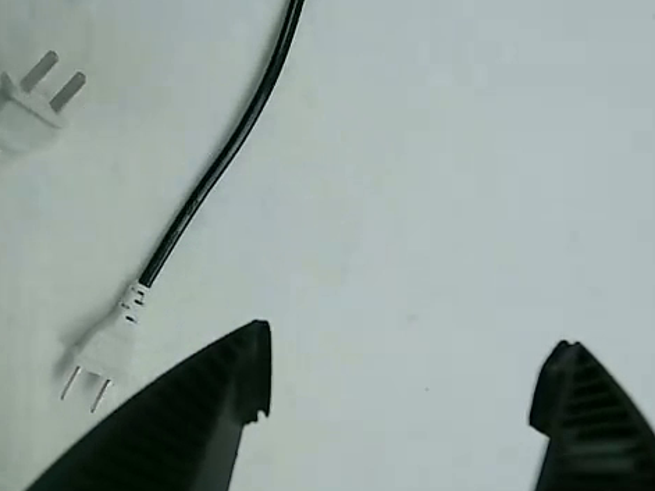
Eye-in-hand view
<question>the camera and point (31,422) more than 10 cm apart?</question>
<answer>yes</answer>
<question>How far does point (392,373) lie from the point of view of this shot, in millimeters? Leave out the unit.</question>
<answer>292</answer>
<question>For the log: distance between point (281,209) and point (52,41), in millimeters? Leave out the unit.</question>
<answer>106</answer>
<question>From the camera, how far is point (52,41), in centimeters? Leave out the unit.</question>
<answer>22.3</answer>
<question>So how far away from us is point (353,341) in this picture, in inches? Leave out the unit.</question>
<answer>11.1</answer>
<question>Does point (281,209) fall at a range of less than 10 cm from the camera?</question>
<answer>no</answer>
